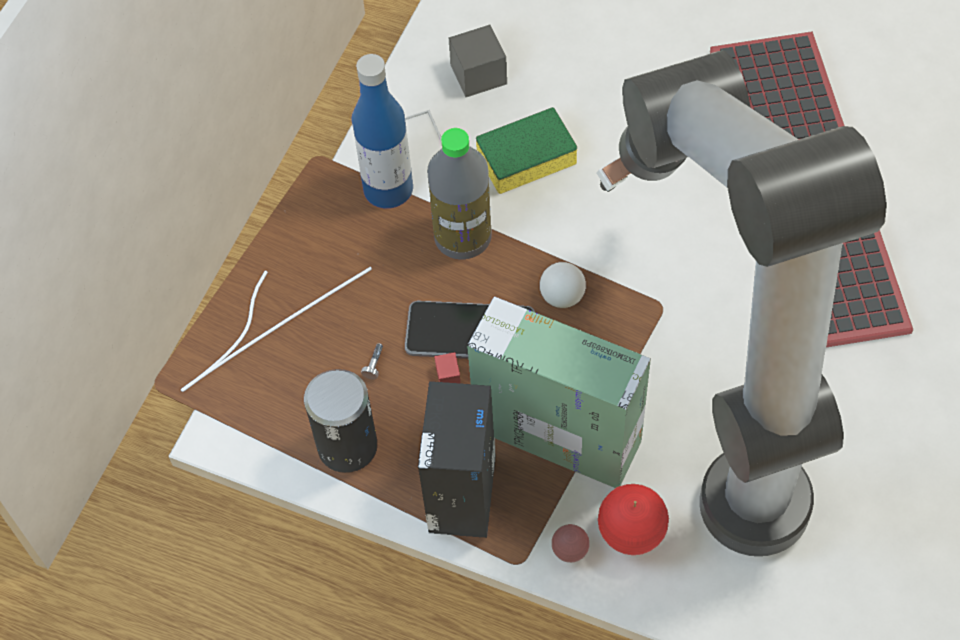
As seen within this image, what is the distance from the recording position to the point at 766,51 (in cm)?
205.4

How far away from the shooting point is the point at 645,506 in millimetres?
1699

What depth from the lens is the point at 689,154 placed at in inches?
59.24

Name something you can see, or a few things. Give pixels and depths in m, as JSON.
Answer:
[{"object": "block", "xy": [447, 368], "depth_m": 1.835}, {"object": "bolt", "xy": [371, 369], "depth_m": 1.842}]

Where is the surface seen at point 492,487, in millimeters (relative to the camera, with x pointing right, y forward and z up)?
(13, 1786, -180)

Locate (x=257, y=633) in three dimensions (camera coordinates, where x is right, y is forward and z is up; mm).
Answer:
(-317, 2370, -446)

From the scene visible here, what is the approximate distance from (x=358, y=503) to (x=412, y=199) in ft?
1.288

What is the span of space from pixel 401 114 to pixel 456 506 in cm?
45.4

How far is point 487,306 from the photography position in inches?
74.36

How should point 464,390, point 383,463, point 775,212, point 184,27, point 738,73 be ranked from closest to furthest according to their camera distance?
point 775,212 → point 738,73 → point 464,390 → point 383,463 → point 184,27

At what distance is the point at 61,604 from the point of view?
2.402 meters

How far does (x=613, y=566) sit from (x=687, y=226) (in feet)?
1.423

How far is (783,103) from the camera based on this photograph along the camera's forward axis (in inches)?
79.27

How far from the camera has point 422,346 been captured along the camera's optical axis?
73.46 inches

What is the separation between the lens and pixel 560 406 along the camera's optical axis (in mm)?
1675

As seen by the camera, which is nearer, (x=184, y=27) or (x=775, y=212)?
(x=775, y=212)

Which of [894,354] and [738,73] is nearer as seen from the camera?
[738,73]

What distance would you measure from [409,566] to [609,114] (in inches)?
30.04
